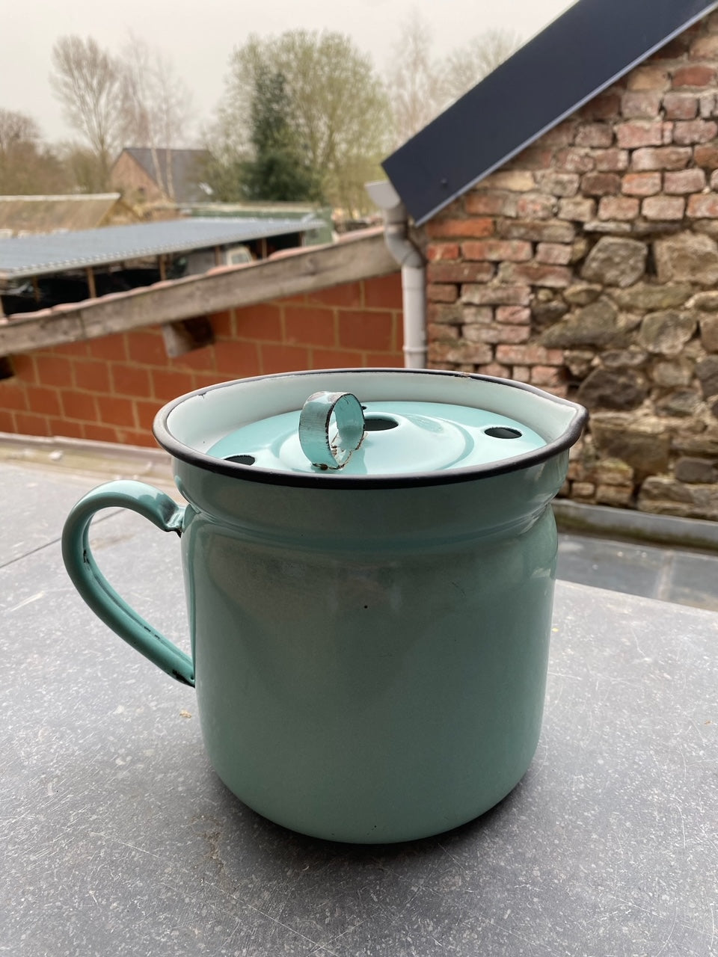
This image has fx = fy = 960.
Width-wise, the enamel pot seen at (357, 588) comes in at 167 mm.
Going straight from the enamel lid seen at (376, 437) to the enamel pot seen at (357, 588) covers 69 mm.
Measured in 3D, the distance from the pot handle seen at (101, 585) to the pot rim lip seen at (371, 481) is 147 mm.
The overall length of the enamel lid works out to 132 mm.
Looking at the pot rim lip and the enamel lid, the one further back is the enamel lid.
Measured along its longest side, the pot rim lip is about 141 mm.
